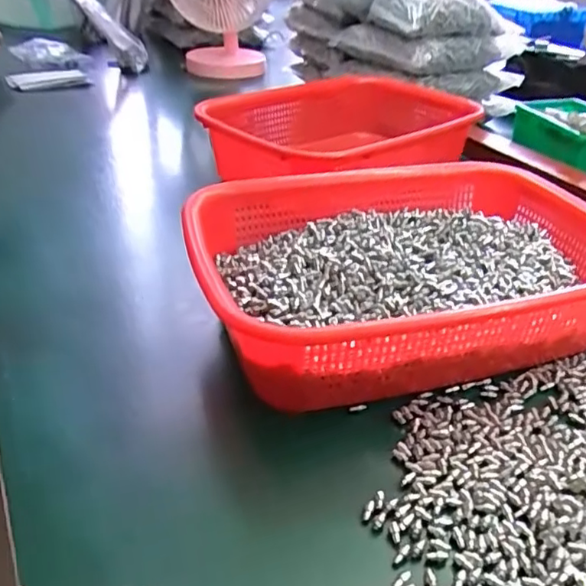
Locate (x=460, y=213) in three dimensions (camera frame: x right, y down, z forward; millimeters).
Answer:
(139, -66, 478)

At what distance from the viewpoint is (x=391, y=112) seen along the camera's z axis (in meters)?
0.772

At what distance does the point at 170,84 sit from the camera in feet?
3.440

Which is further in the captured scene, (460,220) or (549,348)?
(460,220)

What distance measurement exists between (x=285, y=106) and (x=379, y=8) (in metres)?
0.224

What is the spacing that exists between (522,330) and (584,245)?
0.481ft

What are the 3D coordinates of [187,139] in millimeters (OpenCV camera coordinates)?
(-197, -290, 1163)

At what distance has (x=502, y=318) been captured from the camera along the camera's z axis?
0.318 m

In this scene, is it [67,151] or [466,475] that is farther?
[67,151]

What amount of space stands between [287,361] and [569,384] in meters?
0.185

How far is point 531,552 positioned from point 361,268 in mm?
207

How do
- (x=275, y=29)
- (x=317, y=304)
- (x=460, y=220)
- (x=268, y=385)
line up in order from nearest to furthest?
(x=268, y=385) → (x=317, y=304) → (x=460, y=220) → (x=275, y=29)

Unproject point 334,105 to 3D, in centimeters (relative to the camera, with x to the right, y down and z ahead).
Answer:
(5.4, -23.3, 74.5)

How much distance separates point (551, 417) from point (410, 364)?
0.304ft

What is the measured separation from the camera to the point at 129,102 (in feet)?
3.535

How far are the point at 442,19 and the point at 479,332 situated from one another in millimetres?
575

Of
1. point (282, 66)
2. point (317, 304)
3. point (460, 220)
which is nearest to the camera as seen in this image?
point (317, 304)

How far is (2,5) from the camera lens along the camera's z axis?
50.03 inches

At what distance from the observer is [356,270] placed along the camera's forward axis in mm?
396

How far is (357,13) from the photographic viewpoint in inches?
32.41

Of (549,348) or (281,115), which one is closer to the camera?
(549,348)

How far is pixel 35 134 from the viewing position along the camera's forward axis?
94.4 cm

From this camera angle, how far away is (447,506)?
27.9cm
